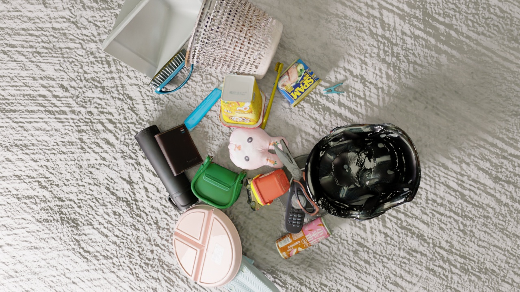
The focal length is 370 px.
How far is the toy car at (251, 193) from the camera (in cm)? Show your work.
Edge pixels: (246, 178), (257, 210)
Real size across the view: about 9.2 cm
Size in pixels = sqrt((257 - 246)^2 + (210 - 178)^2) = 34 px
Distance = focal length * real size / size in pixels = 370 * 9.2 / 34 = 100.1 cm
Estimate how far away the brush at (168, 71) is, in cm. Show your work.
Edge pixels: (151, 85), (186, 50)
Real size across the view: about 13.4 cm
Size in pixels = sqrt((186 - 151)^2 + (85 - 50)^2) = 49 px
Distance = focal length * real size / size in pixels = 370 * 13.4 / 49 = 101.2 cm
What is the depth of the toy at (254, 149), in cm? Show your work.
Edge pixels: (228, 145), (287, 144)
Real size across the view: about 16.1 cm
Size in pixels = sqrt((287 - 228)^2 + (145 - 144)^2) = 59 px
Distance = focal length * real size / size in pixels = 370 * 16.1 / 59 = 101.0 cm
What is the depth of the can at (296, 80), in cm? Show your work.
Edge pixels: (283, 95), (310, 68)
Real size across the view: about 10.0 cm
Size in pixels = sqrt((310 - 283)^2 + (95 - 68)^2) = 38 px
Distance = focal length * real size / size in pixels = 370 * 10.0 / 38 = 97.4 cm
